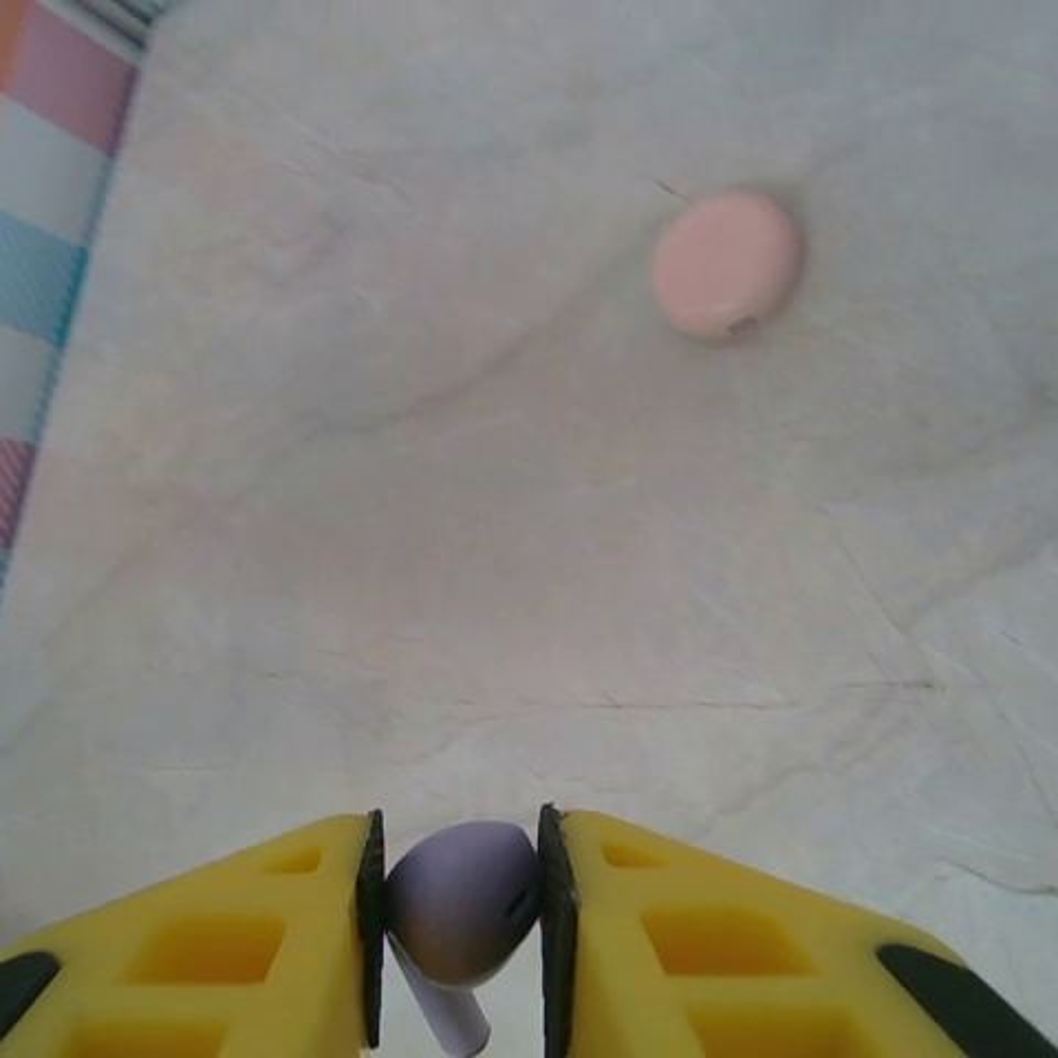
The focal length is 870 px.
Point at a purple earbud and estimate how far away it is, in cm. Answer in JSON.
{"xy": [466, 891], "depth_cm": 8.2}
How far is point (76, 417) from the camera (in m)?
0.63
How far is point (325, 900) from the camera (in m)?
0.07
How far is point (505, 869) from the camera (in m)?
0.08
